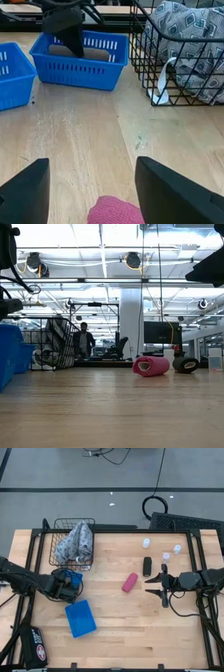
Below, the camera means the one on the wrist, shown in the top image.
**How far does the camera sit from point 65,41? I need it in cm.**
44.3

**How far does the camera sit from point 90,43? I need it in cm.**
51.8

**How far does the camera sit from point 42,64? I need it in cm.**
43.2

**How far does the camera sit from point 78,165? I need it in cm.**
33.5

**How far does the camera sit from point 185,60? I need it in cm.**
46.2

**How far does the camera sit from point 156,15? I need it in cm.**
51.1

